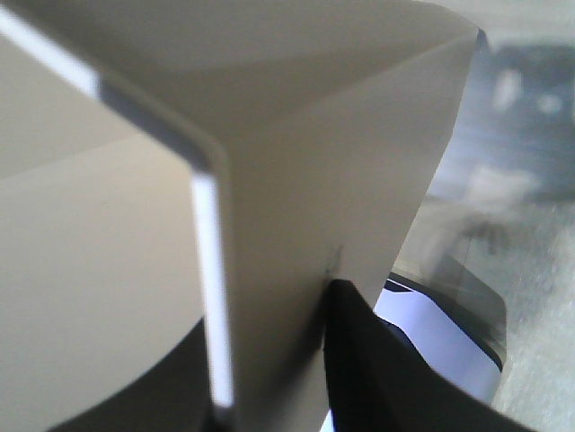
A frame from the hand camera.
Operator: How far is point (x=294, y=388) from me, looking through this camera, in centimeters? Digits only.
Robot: 12.2
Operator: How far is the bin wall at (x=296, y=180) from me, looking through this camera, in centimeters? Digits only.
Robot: 9.4
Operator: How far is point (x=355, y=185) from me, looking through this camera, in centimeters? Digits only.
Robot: 13.2
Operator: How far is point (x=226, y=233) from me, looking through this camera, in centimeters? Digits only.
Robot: 7.1
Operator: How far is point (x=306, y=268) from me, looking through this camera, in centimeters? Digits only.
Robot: 10.8
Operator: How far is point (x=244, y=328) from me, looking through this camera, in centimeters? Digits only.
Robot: 8.4
